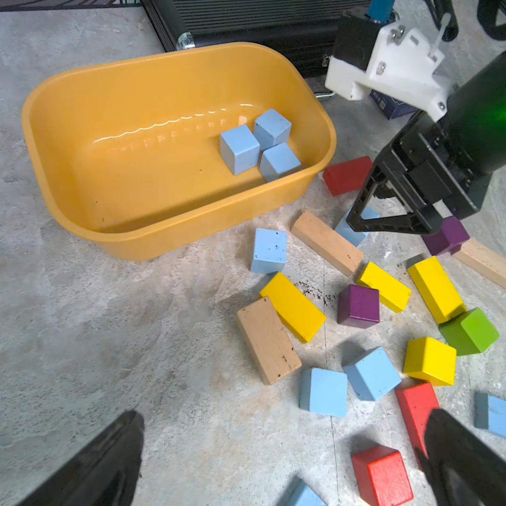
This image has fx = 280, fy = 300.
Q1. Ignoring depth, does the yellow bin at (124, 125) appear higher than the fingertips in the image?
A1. Yes.

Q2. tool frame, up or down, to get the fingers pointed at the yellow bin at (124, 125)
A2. Up.

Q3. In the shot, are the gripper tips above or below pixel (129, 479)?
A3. Above.

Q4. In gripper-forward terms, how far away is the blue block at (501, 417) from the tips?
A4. 0.10 m.

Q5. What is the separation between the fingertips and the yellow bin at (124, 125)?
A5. 0.31 m.

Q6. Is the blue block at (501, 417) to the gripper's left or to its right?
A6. Right.

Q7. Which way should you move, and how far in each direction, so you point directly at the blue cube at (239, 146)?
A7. Left: 0.04 m and up: 0.05 m.

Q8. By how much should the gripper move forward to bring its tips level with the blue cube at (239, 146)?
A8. 0.24 m.

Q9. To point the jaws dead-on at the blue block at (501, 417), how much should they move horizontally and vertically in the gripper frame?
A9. Right: 0.19 m and down: 0.14 m.

